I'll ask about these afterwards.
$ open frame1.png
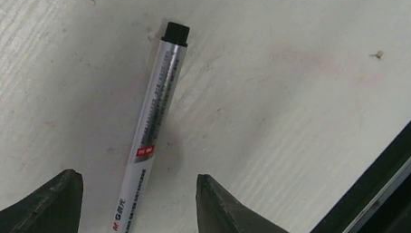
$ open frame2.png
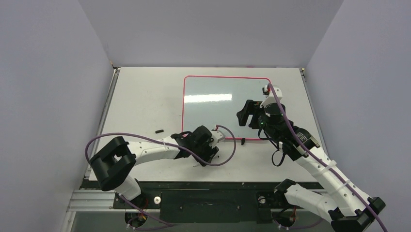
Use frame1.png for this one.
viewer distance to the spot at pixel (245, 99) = 173 millimeters
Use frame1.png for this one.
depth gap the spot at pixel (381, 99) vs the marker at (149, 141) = 31 millimeters
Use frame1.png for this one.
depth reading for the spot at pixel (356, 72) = 185 millimeters
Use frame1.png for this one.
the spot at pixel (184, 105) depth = 166 millimeters
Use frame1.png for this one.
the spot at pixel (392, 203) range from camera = 215 millimeters
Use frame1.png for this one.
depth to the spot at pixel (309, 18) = 171 millimeters
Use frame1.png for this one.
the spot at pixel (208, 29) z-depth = 160 millimeters
